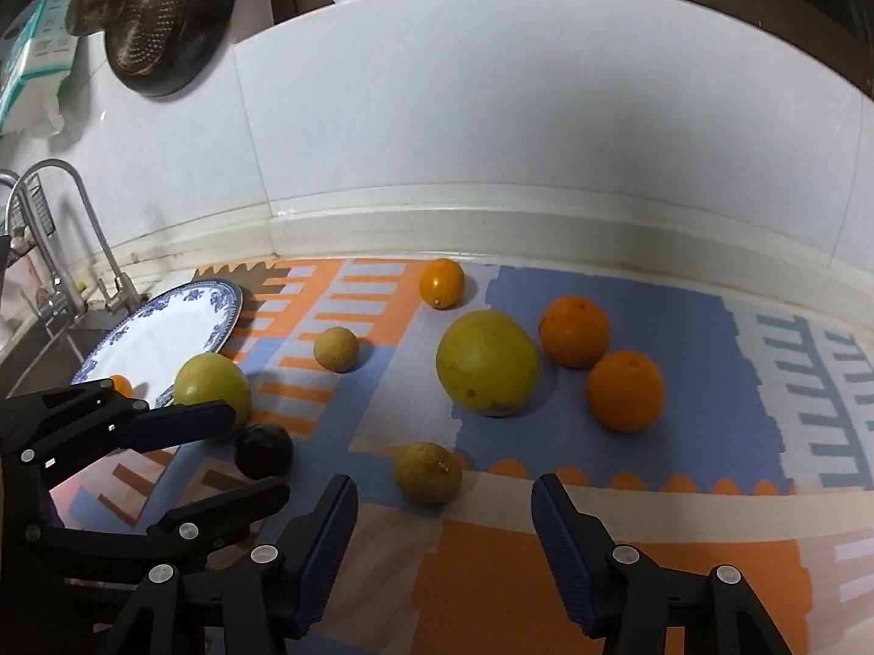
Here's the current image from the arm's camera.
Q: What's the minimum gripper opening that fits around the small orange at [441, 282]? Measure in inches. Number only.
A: 1.3
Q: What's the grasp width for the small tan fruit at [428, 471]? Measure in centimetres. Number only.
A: 2.8
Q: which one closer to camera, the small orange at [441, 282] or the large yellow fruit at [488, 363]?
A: large yellow fruit
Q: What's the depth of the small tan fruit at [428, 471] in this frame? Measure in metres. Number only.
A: 0.143
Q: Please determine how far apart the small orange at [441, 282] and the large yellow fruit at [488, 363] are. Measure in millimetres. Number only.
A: 103
